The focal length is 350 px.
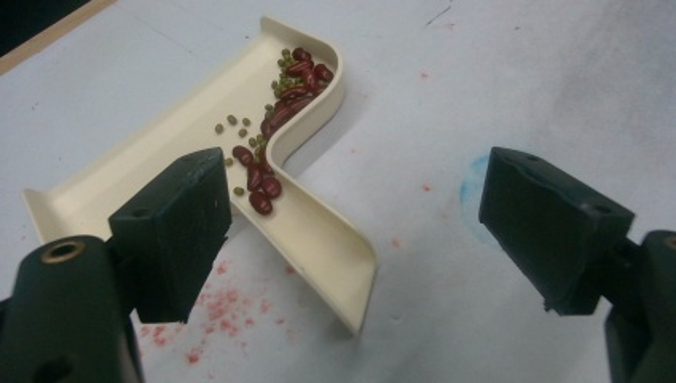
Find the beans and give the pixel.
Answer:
[271,126]

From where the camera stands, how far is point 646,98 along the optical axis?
0.500ft

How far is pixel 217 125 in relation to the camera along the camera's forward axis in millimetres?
199

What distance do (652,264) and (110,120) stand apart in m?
0.274

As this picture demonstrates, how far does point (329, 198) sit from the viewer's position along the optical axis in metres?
0.160

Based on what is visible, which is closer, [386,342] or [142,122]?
[386,342]

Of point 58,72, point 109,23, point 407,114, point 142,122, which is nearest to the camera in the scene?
point 407,114

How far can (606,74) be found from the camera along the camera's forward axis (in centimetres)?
16.4

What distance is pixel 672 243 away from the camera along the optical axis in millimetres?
66

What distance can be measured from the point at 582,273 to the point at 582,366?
0.193 ft

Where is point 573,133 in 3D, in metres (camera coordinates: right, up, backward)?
(0.104, 0.025, -0.151)

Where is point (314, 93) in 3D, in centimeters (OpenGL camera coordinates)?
(-1.2, 5.4, -19.2)

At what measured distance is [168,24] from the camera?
0.282 m

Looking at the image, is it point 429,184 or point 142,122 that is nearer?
point 429,184

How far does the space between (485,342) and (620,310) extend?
6.0 cm

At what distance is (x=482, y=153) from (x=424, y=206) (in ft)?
0.122

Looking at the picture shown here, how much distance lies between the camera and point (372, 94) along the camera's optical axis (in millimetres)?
189

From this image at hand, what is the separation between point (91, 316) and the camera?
0.171 ft
